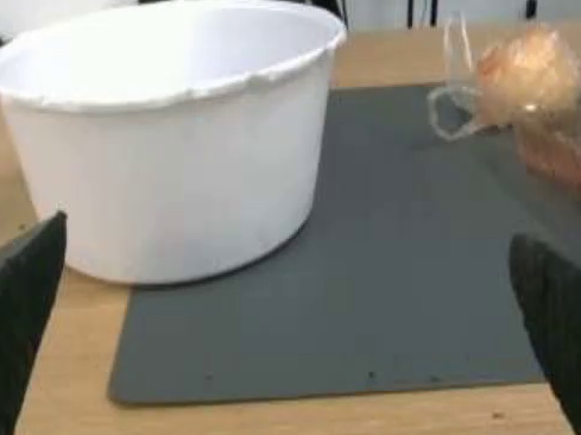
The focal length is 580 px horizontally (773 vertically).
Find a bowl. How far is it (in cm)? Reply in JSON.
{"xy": [170, 134], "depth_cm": 28.6}
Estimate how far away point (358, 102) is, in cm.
57.2
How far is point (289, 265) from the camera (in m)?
0.345
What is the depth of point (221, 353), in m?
0.287
